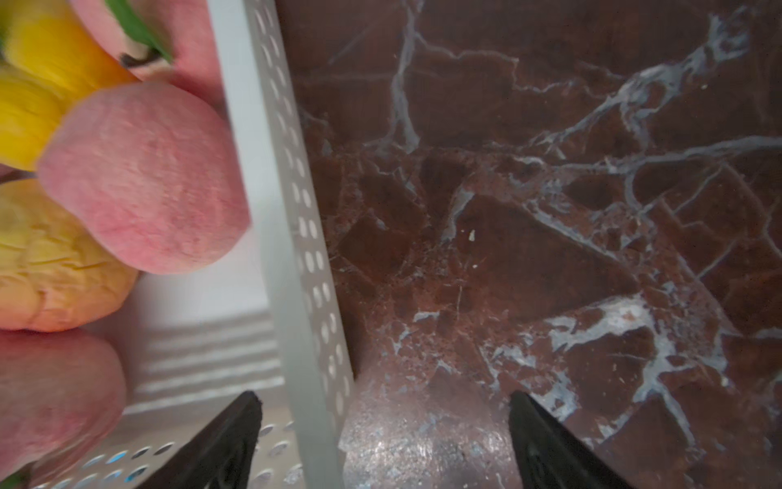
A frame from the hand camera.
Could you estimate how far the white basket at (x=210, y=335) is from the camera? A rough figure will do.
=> 17 centimetres
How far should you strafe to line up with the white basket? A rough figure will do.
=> 10 centimetres to the left
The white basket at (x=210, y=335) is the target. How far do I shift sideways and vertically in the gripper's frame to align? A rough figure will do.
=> 10 centimetres to the left, 3 centimetres down
